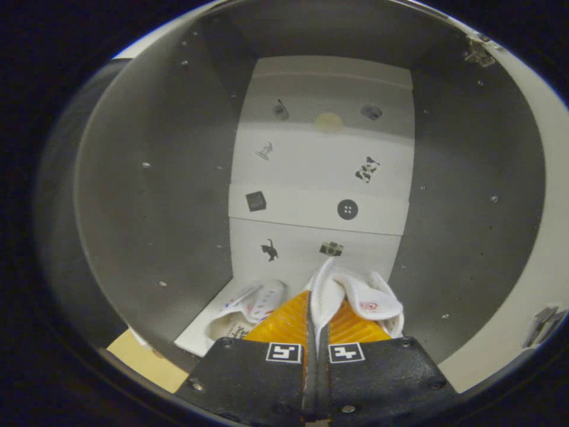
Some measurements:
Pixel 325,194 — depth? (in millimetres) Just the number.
340
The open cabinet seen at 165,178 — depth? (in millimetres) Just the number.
201
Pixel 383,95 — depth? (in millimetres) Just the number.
282
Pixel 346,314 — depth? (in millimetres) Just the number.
99
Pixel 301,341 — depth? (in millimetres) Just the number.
75
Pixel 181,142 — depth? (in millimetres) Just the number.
211
